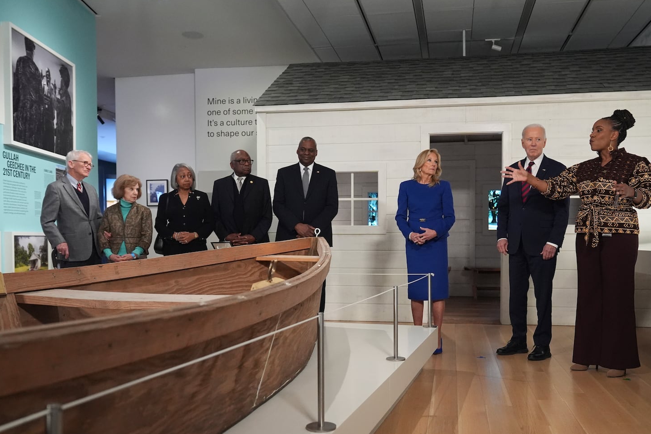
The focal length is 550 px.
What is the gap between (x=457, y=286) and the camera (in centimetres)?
929

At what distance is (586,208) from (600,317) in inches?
29.1

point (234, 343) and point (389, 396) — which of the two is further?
point (389, 396)

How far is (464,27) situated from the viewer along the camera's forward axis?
21.2 ft

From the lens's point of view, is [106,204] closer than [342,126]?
No

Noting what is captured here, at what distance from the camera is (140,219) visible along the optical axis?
186 inches

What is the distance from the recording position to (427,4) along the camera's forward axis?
19.3 feet

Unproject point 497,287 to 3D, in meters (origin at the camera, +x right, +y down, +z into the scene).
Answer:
(2.71, 1.11, 8.74)

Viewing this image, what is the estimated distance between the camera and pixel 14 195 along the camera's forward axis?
4.99 m

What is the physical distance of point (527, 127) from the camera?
4.17 metres

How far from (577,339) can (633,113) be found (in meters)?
3.26

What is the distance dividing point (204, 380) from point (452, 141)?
8.63 metres

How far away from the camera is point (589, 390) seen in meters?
3.35

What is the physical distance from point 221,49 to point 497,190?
16.6ft

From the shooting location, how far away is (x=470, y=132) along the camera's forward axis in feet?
20.3

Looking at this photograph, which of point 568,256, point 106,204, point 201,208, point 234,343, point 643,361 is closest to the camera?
point 234,343

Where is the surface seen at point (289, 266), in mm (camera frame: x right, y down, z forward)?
(-226, 310, 3463)

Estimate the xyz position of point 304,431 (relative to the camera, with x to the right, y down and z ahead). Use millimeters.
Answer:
(-63, 647, 1666)

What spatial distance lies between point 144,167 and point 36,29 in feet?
11.7

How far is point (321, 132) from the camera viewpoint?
647 cm

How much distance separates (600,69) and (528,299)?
269cm

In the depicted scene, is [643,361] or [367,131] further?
[367,131]

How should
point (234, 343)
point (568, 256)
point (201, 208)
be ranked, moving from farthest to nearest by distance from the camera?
point (568, 256)
point (201, 208)
point (234, 343)
